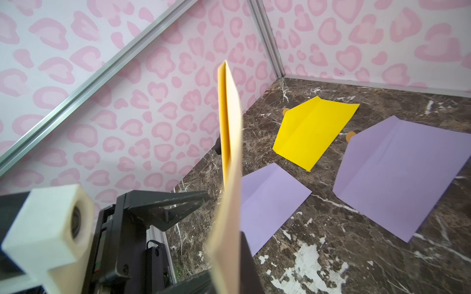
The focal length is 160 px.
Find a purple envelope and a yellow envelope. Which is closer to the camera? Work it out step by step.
Purple envelope: pixel (403, 161), depth ≈ 31.7 cm
Yellow envelope: pixel (314, 121), depth ≈ 47.7 cm
Compare the depths: 31.7 < 47.7
Closer to the camera: purple envelope
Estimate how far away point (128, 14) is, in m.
0.445
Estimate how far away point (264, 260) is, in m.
0.344
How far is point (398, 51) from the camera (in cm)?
38.5
